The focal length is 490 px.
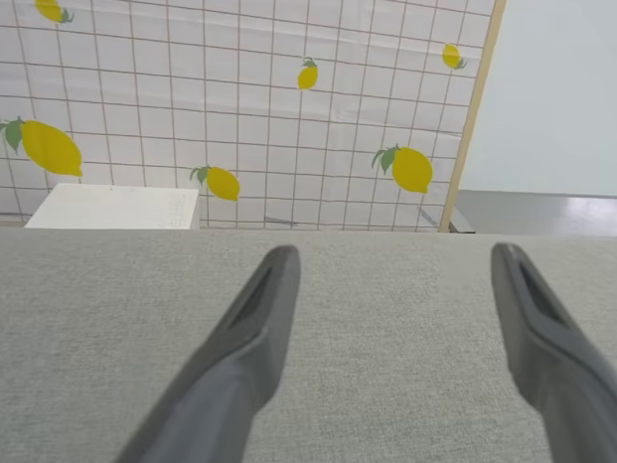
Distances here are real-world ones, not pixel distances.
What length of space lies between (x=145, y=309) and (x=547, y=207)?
3.901 feet

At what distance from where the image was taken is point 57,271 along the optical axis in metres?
0.302

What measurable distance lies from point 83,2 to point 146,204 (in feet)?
0.973

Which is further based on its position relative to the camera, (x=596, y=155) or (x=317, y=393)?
(x=596, y=155)

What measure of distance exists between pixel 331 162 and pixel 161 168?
28.1 centimetres

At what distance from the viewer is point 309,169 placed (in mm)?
855

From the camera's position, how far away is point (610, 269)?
35.3 cm

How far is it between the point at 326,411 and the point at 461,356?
0.270 feet

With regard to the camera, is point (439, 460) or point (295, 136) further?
point (295, 136)

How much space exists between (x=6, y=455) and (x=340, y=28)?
27.10 inches

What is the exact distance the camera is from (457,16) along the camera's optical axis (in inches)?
28.97

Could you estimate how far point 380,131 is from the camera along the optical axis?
82.9 centimetres

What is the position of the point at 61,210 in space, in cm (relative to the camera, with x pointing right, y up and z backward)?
(-37.0, 3.3, -77.7)

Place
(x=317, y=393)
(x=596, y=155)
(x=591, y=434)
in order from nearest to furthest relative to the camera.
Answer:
1. (x=591, y=434)
2. (x=317, y=393)
3. (x=596, y=155)

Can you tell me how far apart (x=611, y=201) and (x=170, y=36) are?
45.98 inches

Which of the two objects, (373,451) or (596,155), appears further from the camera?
(596,155)

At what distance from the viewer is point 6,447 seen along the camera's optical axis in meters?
0.198

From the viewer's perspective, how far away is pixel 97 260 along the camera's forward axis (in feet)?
1.040

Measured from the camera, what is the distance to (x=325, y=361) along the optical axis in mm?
246

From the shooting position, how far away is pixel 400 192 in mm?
894

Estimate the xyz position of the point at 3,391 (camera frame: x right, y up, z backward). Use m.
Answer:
(-0.129, -0.068, -0.221)

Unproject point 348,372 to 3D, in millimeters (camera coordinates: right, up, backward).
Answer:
(20, -69, -240)

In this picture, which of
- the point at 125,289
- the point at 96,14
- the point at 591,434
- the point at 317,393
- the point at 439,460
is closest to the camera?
the point at 591,434
